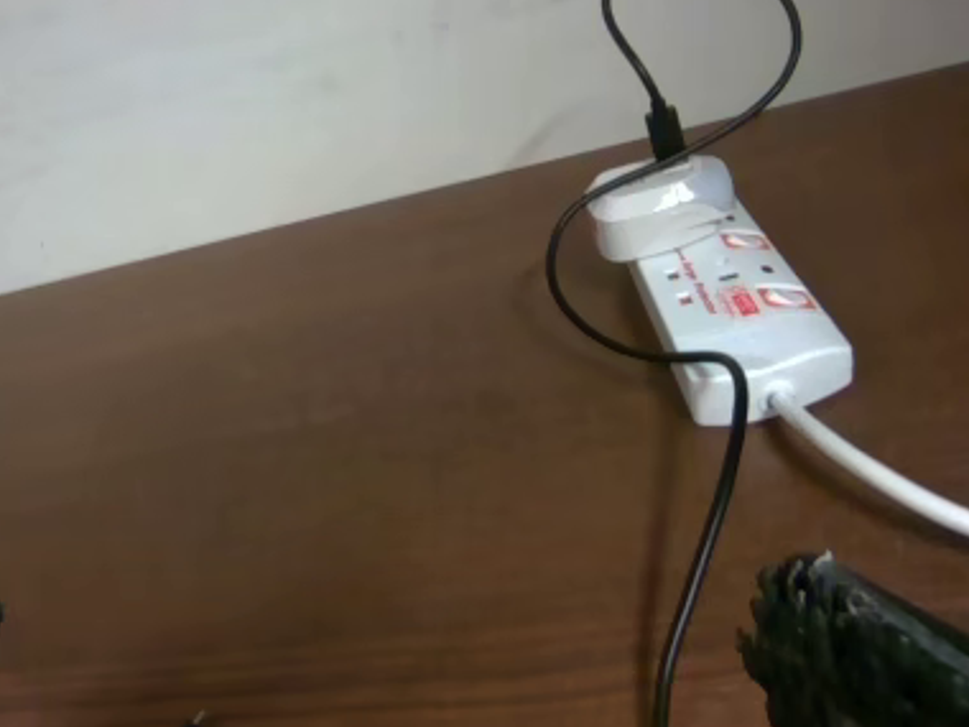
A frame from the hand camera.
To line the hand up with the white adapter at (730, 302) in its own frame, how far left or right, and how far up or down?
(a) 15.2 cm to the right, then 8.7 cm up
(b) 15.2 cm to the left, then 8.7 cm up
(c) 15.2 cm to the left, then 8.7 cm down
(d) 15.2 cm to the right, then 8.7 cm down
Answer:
(d) 15.2 cm to the right, then 8.7 cm down
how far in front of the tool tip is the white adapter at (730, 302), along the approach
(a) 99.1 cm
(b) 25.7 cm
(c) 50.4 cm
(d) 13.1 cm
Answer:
(b) 25.7 cm
